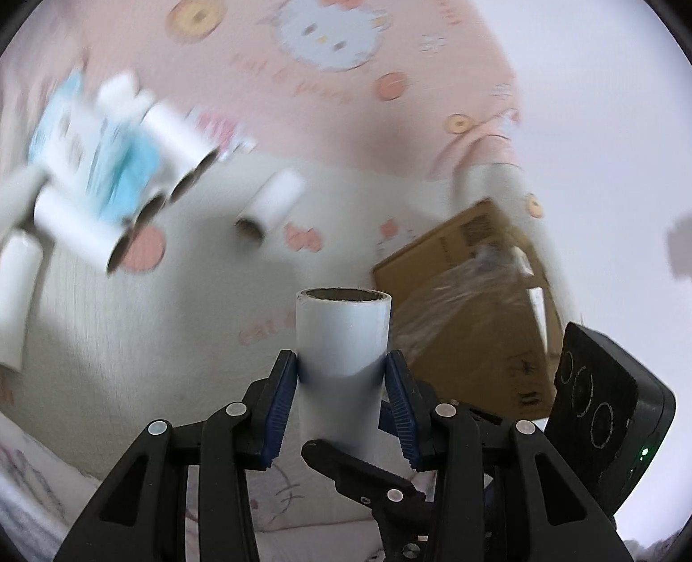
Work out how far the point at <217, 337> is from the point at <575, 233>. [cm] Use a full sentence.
A straight line from the point at <217, 337> to the point at <575, 233> would be 71.5 cm long.

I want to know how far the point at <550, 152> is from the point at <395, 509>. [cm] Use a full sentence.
The distance separating the point at <550, 152> and the point at <395, 509> is roughly 76.3 cm.

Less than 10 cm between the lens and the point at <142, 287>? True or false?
False

